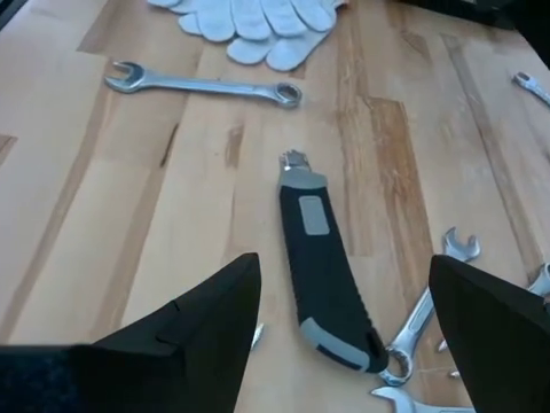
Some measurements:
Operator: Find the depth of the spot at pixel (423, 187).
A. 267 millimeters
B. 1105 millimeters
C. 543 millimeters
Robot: A
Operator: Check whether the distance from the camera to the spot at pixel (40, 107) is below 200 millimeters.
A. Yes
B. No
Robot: B
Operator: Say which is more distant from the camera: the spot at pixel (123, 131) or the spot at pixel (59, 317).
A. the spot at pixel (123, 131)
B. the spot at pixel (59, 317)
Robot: A
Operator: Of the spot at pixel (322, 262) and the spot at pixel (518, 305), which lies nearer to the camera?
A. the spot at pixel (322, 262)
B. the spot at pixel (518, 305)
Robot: B
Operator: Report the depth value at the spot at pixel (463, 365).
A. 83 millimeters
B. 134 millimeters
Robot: A
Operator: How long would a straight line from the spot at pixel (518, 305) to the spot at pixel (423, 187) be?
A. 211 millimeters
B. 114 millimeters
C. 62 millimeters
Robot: A
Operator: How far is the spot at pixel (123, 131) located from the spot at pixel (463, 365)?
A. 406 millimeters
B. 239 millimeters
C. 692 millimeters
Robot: B
